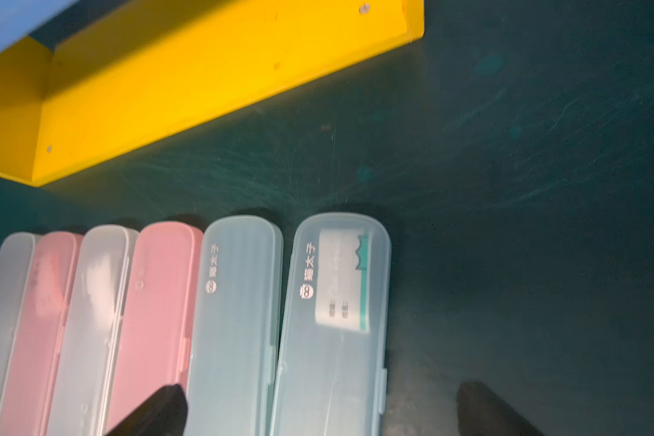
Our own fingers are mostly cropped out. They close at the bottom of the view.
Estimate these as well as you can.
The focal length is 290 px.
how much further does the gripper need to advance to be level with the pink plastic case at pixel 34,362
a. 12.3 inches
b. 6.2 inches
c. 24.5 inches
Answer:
b
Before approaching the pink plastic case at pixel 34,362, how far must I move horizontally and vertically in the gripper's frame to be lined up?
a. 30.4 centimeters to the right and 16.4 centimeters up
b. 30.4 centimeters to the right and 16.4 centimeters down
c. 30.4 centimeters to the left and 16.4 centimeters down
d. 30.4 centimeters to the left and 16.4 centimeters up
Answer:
c
